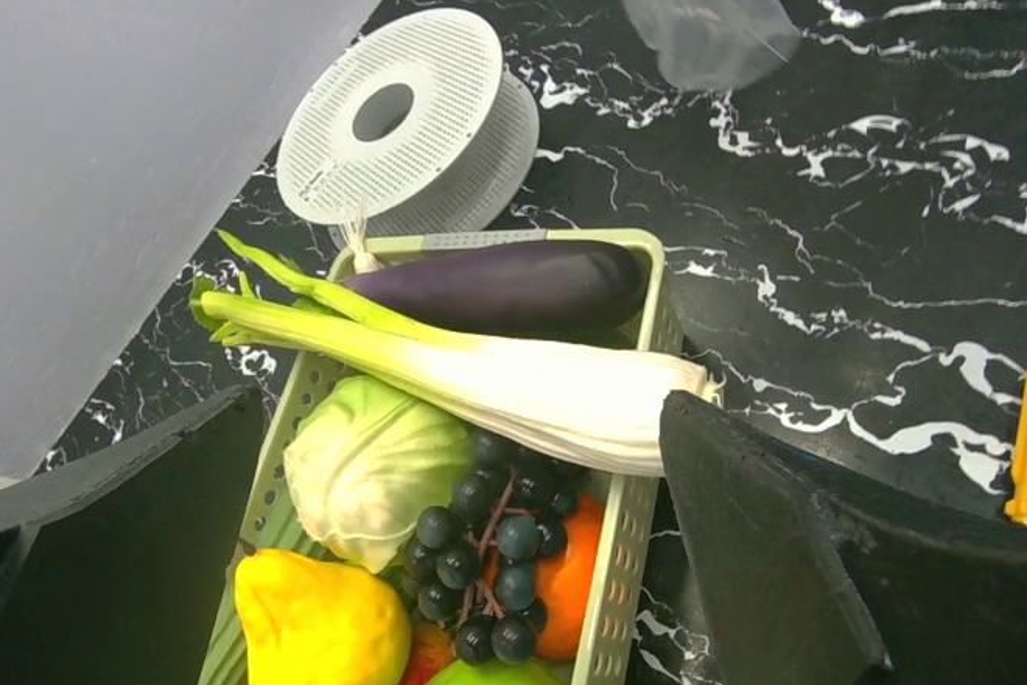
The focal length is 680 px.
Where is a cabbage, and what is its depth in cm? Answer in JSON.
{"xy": [375, 467], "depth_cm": 29.5}
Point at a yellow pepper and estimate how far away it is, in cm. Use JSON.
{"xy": [319, 623], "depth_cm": 28.8}
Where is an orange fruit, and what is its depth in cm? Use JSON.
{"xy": [576, 569], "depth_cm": 29.2}
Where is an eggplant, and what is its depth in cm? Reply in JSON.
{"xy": [506, 279], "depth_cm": 32.9}
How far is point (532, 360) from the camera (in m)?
0.26
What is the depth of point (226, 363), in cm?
56.3
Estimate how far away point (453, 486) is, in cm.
28.8
